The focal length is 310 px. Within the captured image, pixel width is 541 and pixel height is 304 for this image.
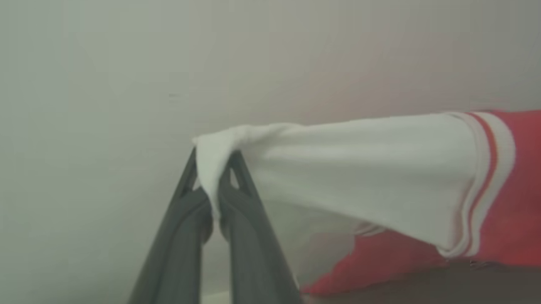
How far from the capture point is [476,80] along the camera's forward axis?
377 mm

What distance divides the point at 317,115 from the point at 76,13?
10.85 inches

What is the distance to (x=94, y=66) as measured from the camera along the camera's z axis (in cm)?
29.1

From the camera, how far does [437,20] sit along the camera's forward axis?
33.5 centimetres

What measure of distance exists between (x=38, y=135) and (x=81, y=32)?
13.4 cm

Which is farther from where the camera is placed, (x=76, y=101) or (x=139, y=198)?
(x=139, y=198)

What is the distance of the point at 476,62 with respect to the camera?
14.40 inches

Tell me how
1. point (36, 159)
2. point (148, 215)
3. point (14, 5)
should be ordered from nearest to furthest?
point (14, 5), point (36, 159), point (148, 215)

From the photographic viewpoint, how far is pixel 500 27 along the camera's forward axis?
1.151ft

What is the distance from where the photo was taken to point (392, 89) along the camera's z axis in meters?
0.363

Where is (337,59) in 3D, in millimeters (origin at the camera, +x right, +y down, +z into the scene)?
(71, -100, 335)

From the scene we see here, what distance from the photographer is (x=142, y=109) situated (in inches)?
12.66

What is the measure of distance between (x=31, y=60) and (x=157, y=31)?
0.447 feet

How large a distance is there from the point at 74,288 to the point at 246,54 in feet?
1.410

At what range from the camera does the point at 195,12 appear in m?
0.286

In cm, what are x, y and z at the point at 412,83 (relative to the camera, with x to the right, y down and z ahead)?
(15.9, -7.9, 36.4)

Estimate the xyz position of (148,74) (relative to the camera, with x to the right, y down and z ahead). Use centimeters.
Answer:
(-12.8, -8.1, 30.6)

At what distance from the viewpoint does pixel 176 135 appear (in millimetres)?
344

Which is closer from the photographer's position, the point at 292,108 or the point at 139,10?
the point at 139,10

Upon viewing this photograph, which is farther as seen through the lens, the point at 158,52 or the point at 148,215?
the point at 148,215

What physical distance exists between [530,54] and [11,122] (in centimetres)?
59.6

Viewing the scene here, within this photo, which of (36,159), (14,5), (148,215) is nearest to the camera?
(14,5)

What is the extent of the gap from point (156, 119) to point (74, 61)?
0.103 metres
